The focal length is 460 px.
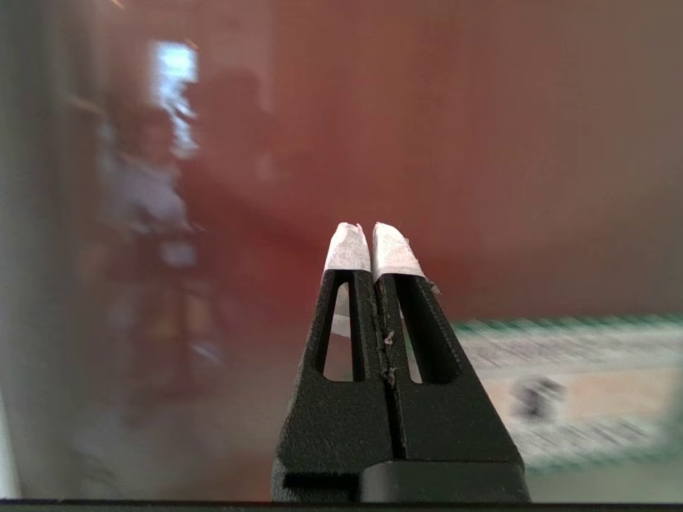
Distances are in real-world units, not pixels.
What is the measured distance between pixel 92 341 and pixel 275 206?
0.435 ft

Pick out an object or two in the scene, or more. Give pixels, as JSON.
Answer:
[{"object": "sticker", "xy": [590, 387]}, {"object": "door glass", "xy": [477, 141]}]

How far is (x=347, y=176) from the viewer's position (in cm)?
24.5

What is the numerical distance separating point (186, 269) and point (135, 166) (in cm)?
6.2

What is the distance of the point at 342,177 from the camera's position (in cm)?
24.5

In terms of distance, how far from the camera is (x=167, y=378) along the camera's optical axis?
0.880ft

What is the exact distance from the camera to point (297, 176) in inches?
9.61

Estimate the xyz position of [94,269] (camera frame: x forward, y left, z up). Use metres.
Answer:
(0.251, 0.138, -0.008)

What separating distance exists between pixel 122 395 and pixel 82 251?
0.289 feet

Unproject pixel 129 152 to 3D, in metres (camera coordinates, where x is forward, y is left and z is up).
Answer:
(0.236, 0.111, 0.054)

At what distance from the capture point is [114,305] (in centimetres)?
26.1

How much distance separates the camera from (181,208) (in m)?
0.248

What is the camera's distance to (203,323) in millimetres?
266

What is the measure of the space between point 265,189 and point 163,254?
0.231ft

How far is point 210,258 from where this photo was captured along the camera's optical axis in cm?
25.5
